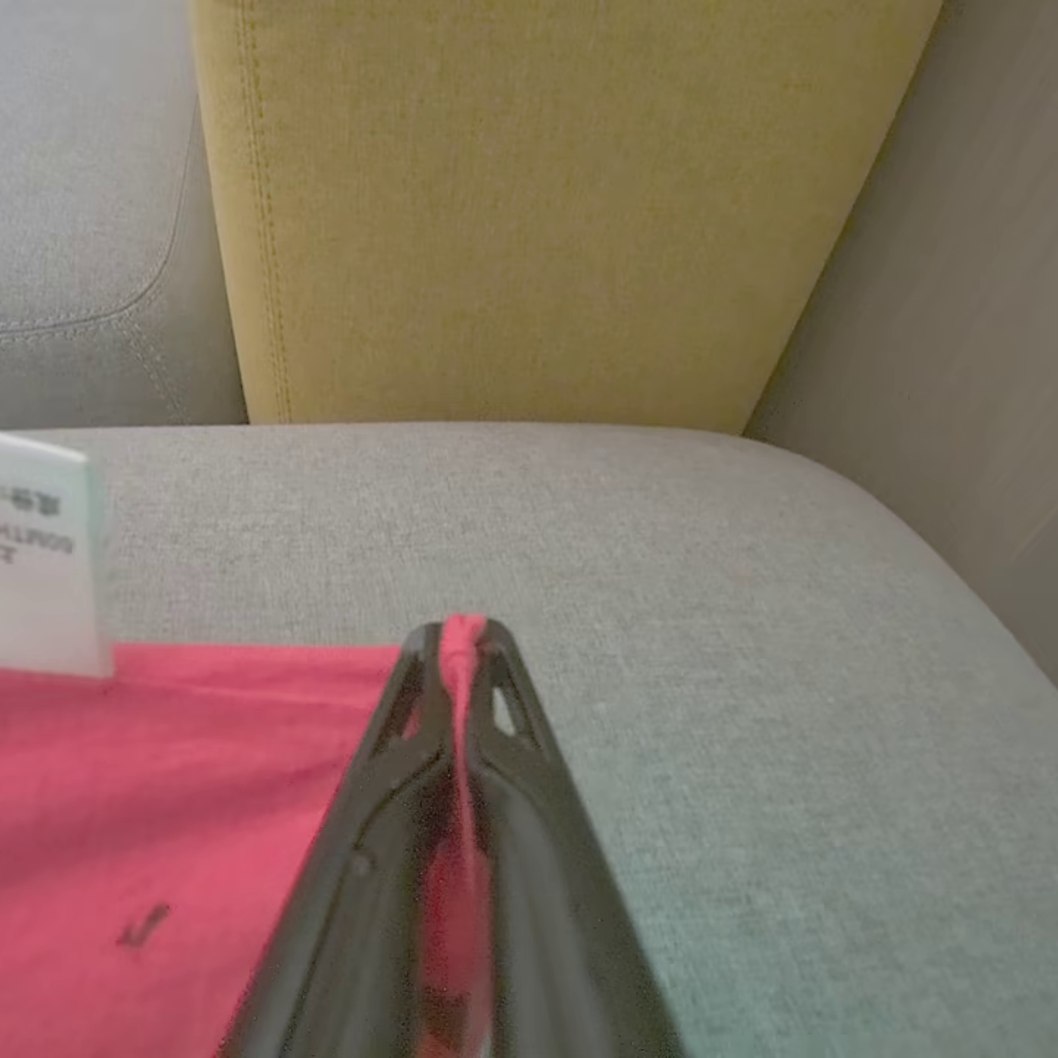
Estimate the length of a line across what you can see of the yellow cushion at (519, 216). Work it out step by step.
Actual size: about 29.2 cm
Endpoints: (216, 216), (845, 216)
Size in pixels = 845 - 216 = 629 px
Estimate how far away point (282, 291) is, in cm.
33.7
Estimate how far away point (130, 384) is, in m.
0.398
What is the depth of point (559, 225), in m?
0.311
